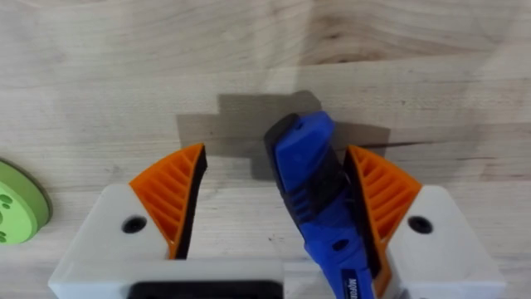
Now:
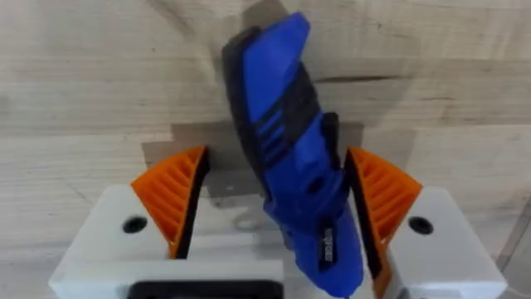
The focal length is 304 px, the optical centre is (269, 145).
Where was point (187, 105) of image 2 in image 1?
[239, 168]
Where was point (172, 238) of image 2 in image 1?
on the gripper
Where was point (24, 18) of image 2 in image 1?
[126, 118]
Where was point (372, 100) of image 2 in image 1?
[403, 162]
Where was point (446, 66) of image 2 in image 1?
[481, 131]
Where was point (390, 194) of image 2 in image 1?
on the gripper
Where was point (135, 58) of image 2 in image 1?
[199, 138]
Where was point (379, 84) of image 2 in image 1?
[409, 148]
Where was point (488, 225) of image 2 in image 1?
out of view
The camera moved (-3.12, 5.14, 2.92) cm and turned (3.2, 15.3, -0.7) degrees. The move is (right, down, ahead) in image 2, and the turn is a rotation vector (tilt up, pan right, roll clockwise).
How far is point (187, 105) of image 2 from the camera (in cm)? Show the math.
In image 1: (239, 168)
Lens distortion: small
With the camera's turn undone = (239, 168) rotated by (-3.2, -15.3, 0.7) degrees = (152, 186)
Shift in y = 186 - 105 = 81 px
Pixels from centre = 186 - 145 = 41 px
Depth = (focal length * move down - pixels from centre * move ahead) / shift = (304 * 5.14 - 41 * 2.92) / 81 = (1562.56 - 119.72) / 81 = 1442.84 / 81 = 17.8 cm
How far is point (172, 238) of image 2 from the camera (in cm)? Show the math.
In image 1: it moves with the camera, so can't triangulate
Estimated depth ~ 12.1 cm
